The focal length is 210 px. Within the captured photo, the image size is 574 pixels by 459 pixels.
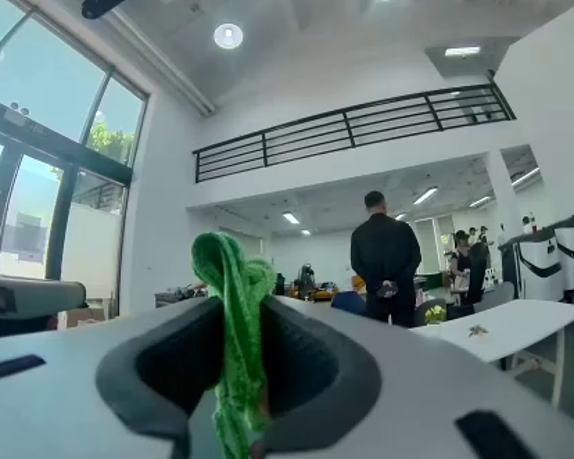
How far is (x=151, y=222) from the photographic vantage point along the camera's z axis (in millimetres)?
2817

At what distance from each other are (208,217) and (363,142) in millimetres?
3306

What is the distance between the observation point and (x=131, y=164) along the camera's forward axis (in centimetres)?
263.8

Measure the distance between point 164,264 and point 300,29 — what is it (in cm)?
526.5

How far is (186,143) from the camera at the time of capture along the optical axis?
11.771 feet

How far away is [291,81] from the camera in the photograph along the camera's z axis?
11.821ft

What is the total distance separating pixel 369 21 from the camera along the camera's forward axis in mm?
3063

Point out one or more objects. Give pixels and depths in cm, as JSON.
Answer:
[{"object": "cloth", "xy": [240, 350], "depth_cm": 9.6}]

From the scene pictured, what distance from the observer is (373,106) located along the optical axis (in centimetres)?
317.1

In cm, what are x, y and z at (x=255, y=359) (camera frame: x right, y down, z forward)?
(-1.3, 6.6, 9.8)

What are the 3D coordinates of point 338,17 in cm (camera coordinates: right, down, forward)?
(130.7, -414.7, 297.6)

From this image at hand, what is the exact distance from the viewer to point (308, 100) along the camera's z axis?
3.477 meters

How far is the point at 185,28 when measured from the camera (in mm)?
2453

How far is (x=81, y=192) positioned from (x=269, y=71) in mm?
4273

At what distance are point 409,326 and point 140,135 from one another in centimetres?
430.3

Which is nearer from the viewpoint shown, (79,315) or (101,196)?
(79,315)

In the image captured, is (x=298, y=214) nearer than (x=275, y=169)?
No
